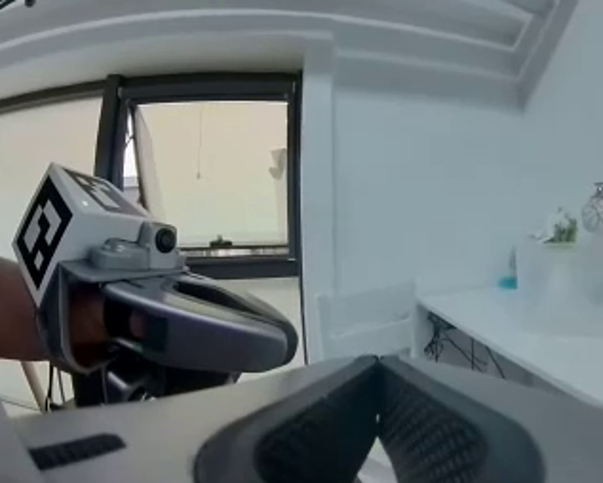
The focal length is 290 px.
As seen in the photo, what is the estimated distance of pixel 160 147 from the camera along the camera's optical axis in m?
1.34

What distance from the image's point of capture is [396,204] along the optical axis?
103.3 cm

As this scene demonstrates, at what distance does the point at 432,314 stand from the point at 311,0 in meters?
1.38

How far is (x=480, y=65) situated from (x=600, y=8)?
577mm

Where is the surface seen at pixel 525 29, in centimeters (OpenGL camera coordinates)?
(99.5, 101.0, -86.9)

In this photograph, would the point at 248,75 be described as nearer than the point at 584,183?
No

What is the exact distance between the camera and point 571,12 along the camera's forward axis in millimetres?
599

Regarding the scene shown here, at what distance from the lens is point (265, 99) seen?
1267 millimetres

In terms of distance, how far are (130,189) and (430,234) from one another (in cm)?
145.8

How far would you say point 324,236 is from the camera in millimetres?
1010

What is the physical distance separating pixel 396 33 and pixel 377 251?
0.94 metres

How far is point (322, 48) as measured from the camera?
96.6cm

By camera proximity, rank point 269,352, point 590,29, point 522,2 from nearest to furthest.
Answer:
point 269,352 → point 590,29 → point 522,2

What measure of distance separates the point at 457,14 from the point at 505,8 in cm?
22.2

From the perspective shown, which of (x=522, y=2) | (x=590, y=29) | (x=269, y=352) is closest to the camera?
(x=269, y=352)

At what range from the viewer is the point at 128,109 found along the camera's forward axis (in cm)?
126.8

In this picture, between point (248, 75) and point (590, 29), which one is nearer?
point (590, 29)

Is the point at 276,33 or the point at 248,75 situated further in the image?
the point at 248,75

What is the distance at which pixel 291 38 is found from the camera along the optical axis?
3.173ft

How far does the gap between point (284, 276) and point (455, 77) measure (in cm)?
116.9

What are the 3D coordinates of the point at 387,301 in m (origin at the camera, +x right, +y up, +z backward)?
(0.282, -0.207, -0.931)

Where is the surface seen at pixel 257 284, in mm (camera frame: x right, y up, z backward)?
(-195, -188, -1293)

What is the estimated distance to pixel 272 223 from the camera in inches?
54.03
